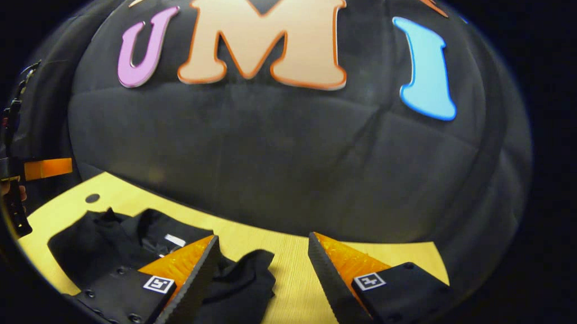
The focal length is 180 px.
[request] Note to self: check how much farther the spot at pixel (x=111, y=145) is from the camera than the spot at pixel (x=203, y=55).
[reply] 8.1 cm
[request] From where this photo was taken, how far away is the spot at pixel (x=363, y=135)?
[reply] 36.7 cm
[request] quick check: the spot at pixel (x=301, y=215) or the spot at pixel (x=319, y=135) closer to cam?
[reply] The spot at pixel (x=319, y=135)
